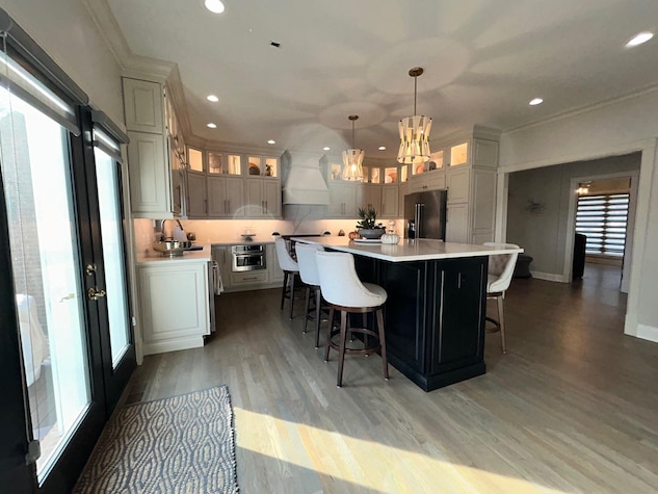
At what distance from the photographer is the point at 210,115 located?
3837 mm

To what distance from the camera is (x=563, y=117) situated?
377 centimetres

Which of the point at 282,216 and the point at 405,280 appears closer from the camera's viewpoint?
the point at 405,280

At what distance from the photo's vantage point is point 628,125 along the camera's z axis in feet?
10.6

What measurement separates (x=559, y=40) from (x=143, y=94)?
3.59 m

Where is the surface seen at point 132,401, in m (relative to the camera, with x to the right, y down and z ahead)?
(-1.41, 1.11, 1.99)

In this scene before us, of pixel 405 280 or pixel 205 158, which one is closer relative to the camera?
pixel 405 280

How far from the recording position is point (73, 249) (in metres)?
1.56

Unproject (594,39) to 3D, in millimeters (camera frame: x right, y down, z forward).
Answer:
(2125, -1667, 2240)

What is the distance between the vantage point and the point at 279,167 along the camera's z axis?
18.5ft

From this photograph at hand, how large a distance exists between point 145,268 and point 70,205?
117 centimetres

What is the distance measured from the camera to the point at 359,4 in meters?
1.86

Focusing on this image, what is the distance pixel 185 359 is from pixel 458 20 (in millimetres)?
3584

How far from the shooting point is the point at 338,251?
2999mm

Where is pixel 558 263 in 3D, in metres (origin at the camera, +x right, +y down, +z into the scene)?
(4.83, 0.35, 5.88)

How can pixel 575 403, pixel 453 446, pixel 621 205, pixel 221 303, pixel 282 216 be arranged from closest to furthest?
1. pixel 453 446
2. pixel 575 403
3. pixel 221 303
4. pixel 282 216
5. pixel 621 205

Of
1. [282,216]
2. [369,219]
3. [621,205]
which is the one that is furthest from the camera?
[621,205]

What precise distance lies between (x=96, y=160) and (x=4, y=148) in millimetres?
1028

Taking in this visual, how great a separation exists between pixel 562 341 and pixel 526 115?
2987mm

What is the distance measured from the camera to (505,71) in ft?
8.96

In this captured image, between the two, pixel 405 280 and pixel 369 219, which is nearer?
pixel 405 280

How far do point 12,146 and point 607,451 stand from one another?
318 centimetres

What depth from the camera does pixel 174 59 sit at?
251cm
